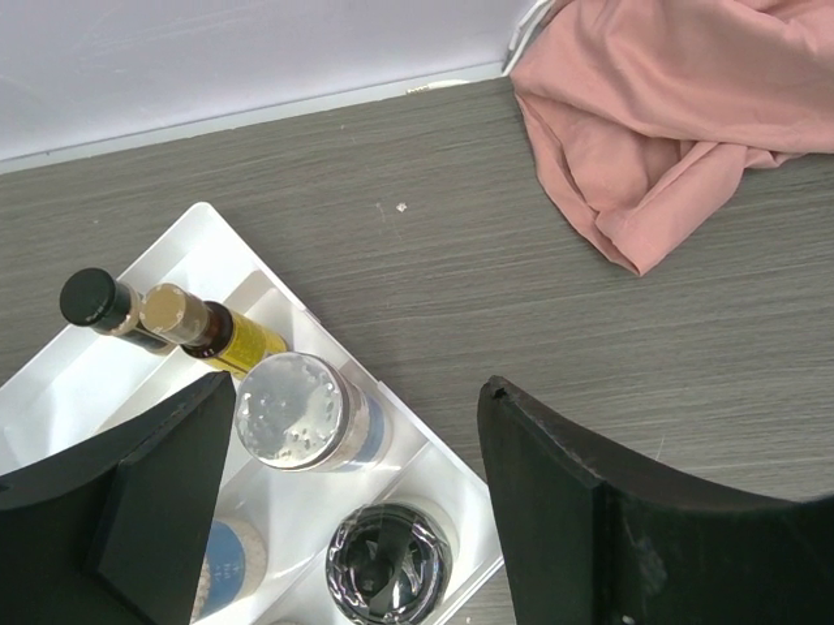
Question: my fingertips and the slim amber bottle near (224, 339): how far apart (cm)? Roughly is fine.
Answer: about 21 centimetres

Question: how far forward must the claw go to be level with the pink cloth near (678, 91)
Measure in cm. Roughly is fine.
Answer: about 26 centimetres

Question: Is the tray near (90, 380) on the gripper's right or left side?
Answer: left

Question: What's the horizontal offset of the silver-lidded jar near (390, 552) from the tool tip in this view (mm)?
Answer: right: 17 millimetres

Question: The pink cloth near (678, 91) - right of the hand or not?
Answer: yes

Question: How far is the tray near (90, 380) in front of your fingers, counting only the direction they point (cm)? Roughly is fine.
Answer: about 18 centimetres

